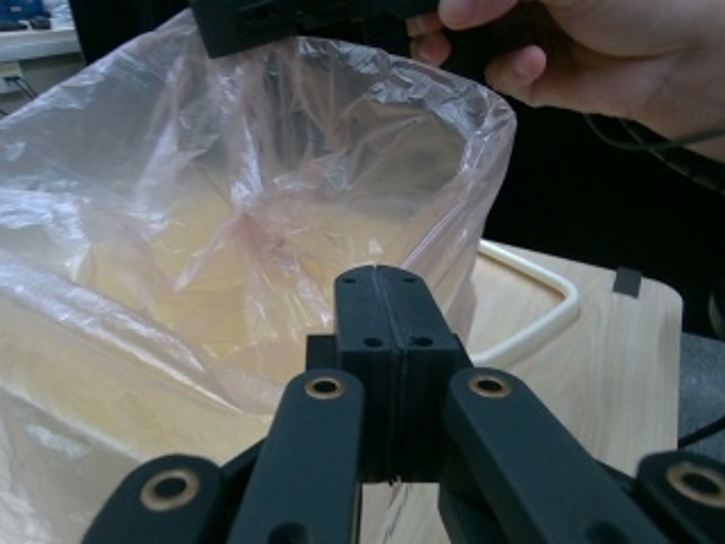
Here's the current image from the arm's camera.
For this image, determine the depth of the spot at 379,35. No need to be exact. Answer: Approx. 206 mm.
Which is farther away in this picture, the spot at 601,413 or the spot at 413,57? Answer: The spot at 601,413.
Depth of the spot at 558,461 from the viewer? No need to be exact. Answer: Approx. 57 mm.
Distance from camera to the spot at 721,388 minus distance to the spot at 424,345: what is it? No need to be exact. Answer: Approx. 1212 mm.
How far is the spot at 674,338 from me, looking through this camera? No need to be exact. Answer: Approx. 408 mm.
